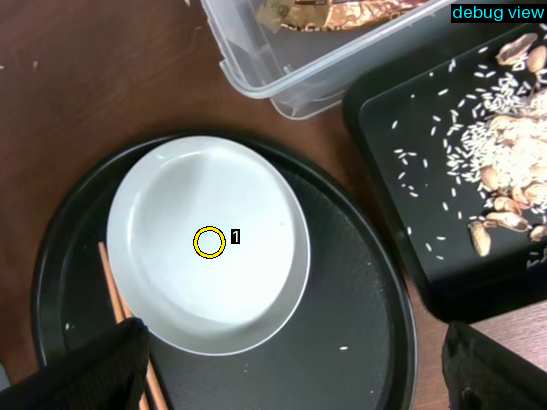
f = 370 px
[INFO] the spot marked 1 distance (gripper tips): 24.6 cm
